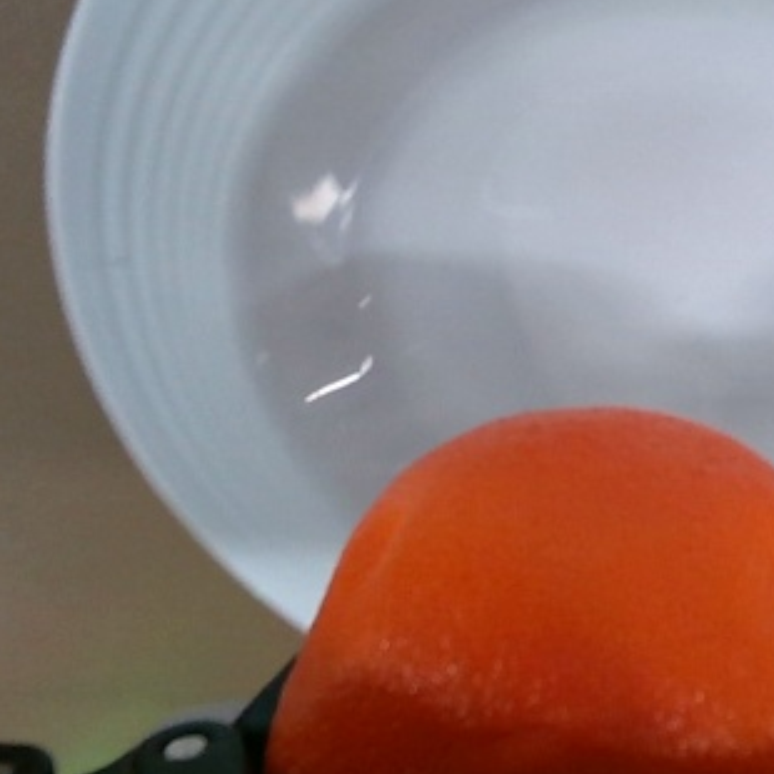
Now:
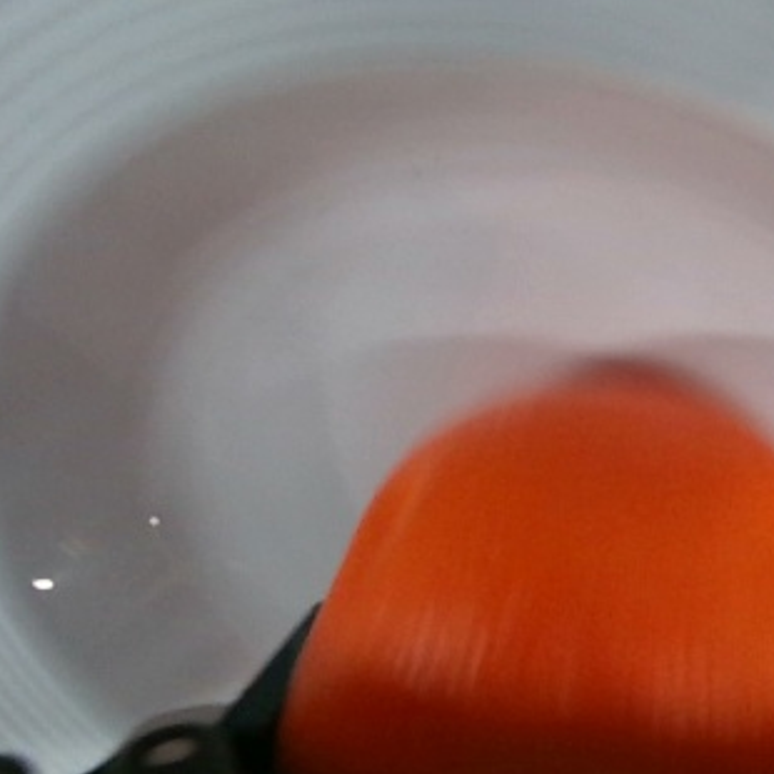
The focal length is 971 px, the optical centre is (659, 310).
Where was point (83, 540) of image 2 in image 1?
[308, 337]
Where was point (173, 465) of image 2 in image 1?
[385, 276]
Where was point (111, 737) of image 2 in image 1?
[315, 509]
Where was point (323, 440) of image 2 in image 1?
[506, 257]
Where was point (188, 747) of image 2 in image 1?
on the gripper
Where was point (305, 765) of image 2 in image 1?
on the gripper
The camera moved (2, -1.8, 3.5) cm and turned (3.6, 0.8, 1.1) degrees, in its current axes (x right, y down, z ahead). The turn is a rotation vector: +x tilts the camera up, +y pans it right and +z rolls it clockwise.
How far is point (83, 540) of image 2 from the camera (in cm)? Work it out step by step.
Same point in image 1: (308, 337)
Lens distortion: small
With the camera's turn undone = (308, 337) rotated by (-3.6, -0.8, -1.1) degrees = (292, 405)
Shift in x = 292 − 83 = 209 px
Pixels from centre = 292 − 659 = -367 px
Depth = (focal length × move right − pixels from centre × move ahead) ÷ shift = (971 × 2 − (-367) × 3.5) ÷ 209 = (1942 − (-1284.5)) ÷ 209 = 3226.5 ÷ 209 = 15.4 cm
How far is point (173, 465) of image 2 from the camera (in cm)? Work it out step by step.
Same point in image 1: (385, 276)
Lens distortion: small
With the camera's turn undone = (385, 276) rotated by (-3.6, -0.8, -1.1) degrees = (370, 342)
Shift in x = 370 − 173 = 197 px
Pixels from centre = 370 − 659 = -289 px
Depth = (focal length × move right − pixels from centre × move ahead) ÷ shift = (971 × 2 − (-289) × 3.5) ÷ 197 = (1942 − (-1011.5)) ÷ 197 = 2953.5 ÷ 197 = 15.0 cm
